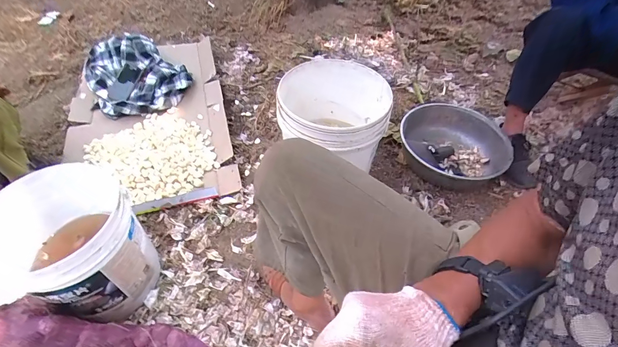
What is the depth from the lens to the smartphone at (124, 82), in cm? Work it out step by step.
Edge pixels: (134, 67), (113, 101)
Actual size across the view ≈ 16.6 cm
Size in pixels = √((134 - 113)² + (101 - 67)²) = 40 px
Focal length ≈ 330 px
Depth = focal length · actual size / size in pixels = 330 · 16.6 / 40 = 137.0 cm
